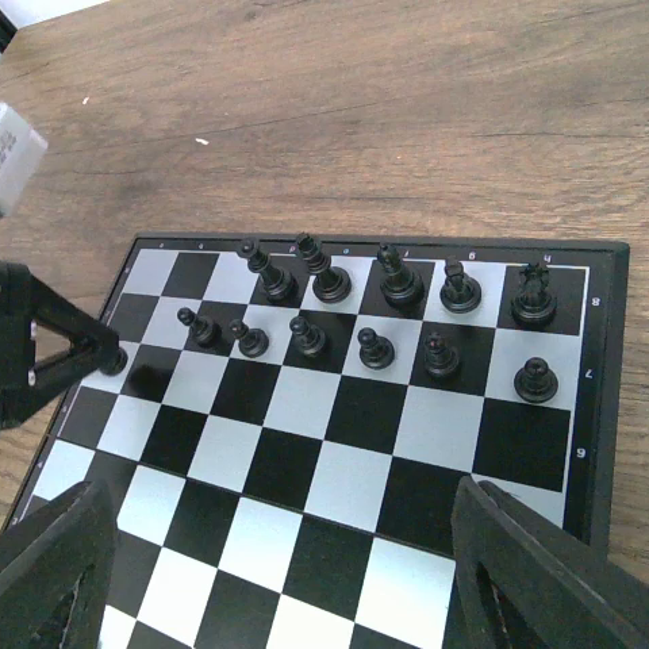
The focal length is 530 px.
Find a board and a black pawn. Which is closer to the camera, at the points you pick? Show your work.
Board: at (281, 480), depth ≈ 23.5 cm
Black pawn: at (333, 284), depth ≈ 26.0 cm
Comparison: 23.5 < 26.0
Closer to the camera: board
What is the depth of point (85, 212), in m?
0.422
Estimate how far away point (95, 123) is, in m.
0.481
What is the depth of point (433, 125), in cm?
31.5
